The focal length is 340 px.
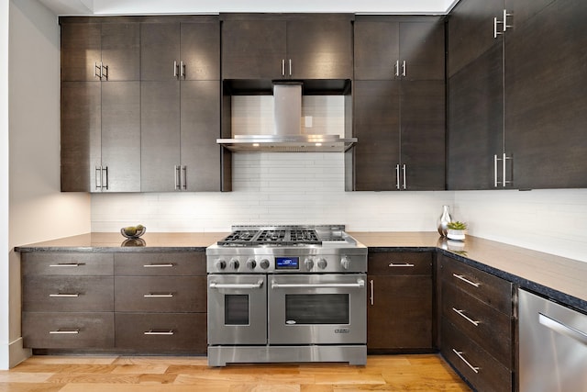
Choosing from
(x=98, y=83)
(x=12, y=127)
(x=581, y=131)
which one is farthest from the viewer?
(x=98, y=83)

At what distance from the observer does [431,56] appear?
296cm

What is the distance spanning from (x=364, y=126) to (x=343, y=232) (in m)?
1.00

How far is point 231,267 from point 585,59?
230cm

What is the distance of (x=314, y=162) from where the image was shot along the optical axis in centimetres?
335

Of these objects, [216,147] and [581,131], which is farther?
[216,147]

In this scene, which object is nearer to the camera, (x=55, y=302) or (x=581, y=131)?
(x=581, y=131)

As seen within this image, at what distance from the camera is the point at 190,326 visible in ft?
8.50

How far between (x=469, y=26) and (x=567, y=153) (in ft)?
4.73

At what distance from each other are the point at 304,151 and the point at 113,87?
1.79 meters

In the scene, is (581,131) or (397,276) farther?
(397,276)

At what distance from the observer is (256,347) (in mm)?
2518

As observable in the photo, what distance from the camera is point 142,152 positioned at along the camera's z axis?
2977mm

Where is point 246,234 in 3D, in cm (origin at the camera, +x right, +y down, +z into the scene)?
(-42, 34, 303)

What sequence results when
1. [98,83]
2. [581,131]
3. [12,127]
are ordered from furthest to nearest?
[98,83] > [12,127] > [581,131]

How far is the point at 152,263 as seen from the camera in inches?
102

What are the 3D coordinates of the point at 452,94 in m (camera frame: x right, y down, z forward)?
(1.33, -0.85, 2.85)

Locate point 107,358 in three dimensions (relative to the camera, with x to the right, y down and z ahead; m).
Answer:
(-1.45, 1.27, 2.67)

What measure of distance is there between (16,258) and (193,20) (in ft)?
7.72

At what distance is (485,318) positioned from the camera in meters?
1.94

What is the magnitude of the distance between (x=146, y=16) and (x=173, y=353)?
9.21ft

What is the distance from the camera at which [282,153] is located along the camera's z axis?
336 centimetres

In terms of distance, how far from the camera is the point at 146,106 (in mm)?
2961
